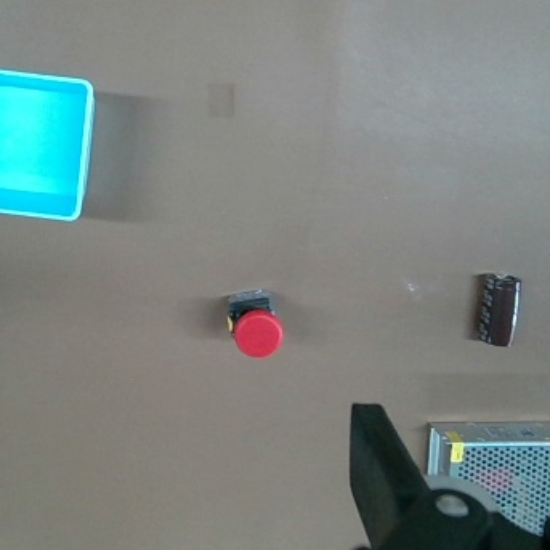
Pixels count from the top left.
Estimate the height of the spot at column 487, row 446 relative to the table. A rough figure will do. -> 37 mm
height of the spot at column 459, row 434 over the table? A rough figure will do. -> 19 mm
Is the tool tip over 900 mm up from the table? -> No
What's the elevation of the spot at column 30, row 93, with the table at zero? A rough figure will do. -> 0 mm
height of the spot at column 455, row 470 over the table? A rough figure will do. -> 37 mm
